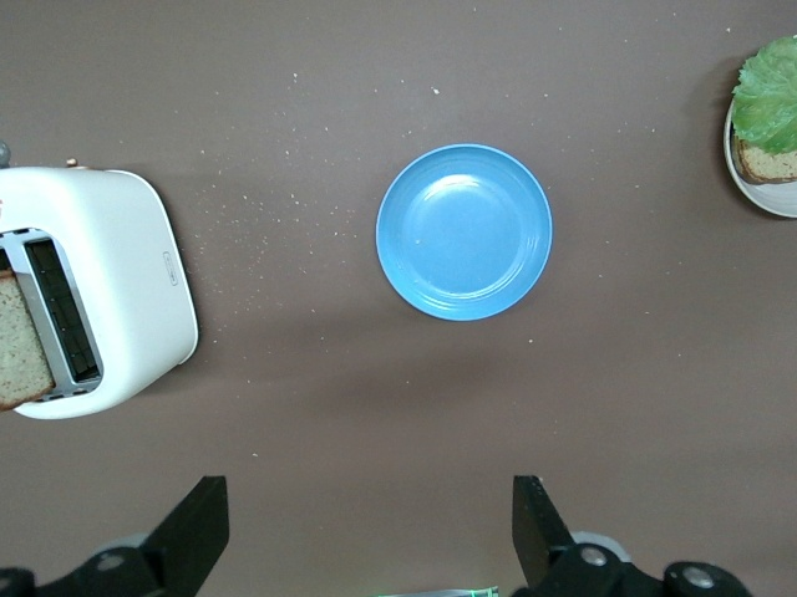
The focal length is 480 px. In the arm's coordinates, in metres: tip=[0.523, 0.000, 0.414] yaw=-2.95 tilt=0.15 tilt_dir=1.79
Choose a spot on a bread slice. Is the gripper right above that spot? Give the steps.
Bread slice: at (26, 378)
Where the gripper would land: (392, 275)
Gap right in the image ≈ -0.305 m
Gap up in the image ≈ -0.052 m
Image right, in the arm's axes = (cos(yaw), sin(yaw)) = (cos(-2.95), sin(-2.95)) = (-0.982, -0.190)
Image up, in the arm's axes = (-sin(yaw), cos(yaw)) = (0.190, -0.982)
Move = gap right * image right + gap up * image up = -0.305 * (-0.982, -0.190) + (-0.052) * (0.190, -0.982) = (0.290, 0.109) m
Target = tip + move = (0.523, 0.000) + (0.290, 0.109) = (0.813, 0.109) m
Distance to move = sqrt(0.290^2 + 0.109^2) = 0.310 m
Lined up (within 0.02 m)? 0.310 >= 0.02, so no
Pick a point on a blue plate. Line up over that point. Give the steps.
Blue plate: at (463, 223)
Where the gripper would land: (392, 275)
Gap right in the image ≈ 0.082 m
Gap up in the image ≈ 0.057 m
Image right, in the arm's axes = (cos(yaw), sin(yaw)) = (cos(-2.95), sin(-2.95)) = (-0.982, -0.190)
Image up, in the arm's axes = (-sin(yaw), cos(yaw)) = (0.190, -0.982)
Move = gap right * image right + gap up * image up = 0.082 * (-0.982, -0.190) + 0.057 * (0.190, -0.982) = (-0.070, -0.072) m
Target = tip + move = (0.523, 0.000) + (-0.070, -0.072) = (0.453, -0.072) m
Distance to move = sqrt((-0.070)^2 + (-0.072)^2) = 0.100 m
Lined up already (within 0.02 m)? 0.100 >= 0.02, so no
